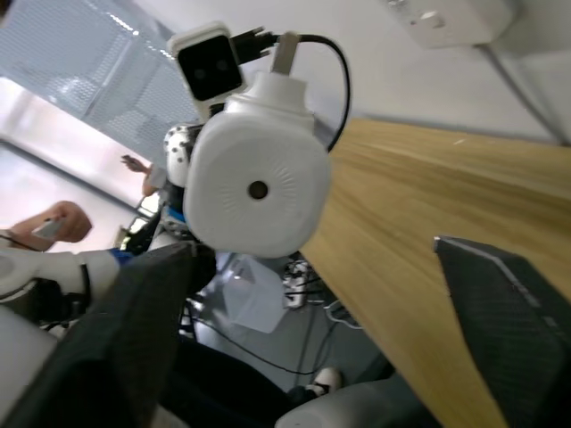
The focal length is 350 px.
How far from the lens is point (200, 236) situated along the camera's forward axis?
13.8 centimetres

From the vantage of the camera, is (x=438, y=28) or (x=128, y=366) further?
(x=438, y=28)

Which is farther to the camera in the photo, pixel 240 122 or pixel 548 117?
pixel 548 117

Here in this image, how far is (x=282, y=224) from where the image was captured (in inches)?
5.30

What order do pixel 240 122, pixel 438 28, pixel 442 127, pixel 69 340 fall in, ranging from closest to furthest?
1. pixel 69 340
2. pixel 240 122
3. pixel 438 28
4. pixel 442 127

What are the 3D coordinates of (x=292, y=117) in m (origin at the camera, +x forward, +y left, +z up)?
(0.129, -0.002, 0.035)

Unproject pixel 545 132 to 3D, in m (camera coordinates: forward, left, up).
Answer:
(0.358, -0.272, 0.083)

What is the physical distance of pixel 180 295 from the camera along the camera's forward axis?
0.09 m

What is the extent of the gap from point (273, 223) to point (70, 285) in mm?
301

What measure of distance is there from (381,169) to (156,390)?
0.53 metres

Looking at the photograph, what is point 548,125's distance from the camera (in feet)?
1.13

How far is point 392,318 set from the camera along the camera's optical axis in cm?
39.4

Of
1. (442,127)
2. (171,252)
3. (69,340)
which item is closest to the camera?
(69,340)

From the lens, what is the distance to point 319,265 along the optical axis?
0.56 metres

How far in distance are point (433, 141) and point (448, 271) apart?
0.46 m

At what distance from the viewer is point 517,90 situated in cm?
33.2

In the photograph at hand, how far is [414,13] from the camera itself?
0.28 m

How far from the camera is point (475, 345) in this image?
0.08 m

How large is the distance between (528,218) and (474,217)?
56mm

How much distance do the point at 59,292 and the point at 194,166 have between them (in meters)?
0.29

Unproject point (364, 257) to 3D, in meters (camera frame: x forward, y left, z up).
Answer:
(0.485, -0.110, -0.063)

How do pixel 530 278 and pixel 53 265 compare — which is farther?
pixel 53 265

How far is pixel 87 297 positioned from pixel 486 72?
0.46 metres
